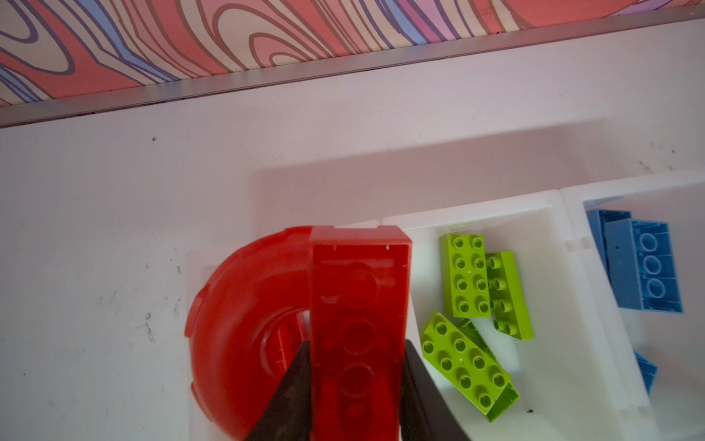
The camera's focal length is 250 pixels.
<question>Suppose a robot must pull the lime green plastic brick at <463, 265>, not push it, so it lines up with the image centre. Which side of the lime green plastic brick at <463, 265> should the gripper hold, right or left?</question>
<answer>Left.</answer>
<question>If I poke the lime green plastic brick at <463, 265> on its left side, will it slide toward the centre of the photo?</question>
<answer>No.</answer>
